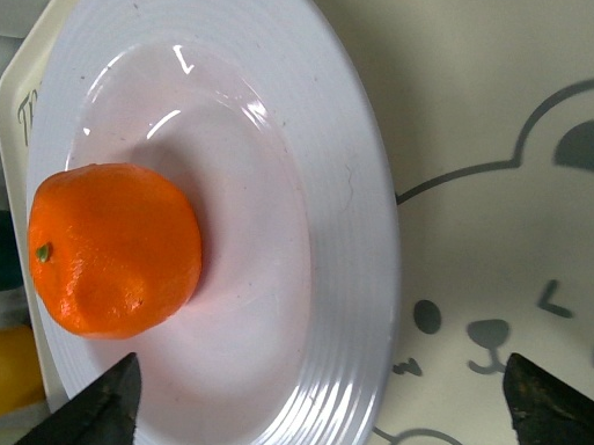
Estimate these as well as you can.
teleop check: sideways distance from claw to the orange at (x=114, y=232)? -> Left 65 mm
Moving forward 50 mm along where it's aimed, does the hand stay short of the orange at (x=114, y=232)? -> Yes
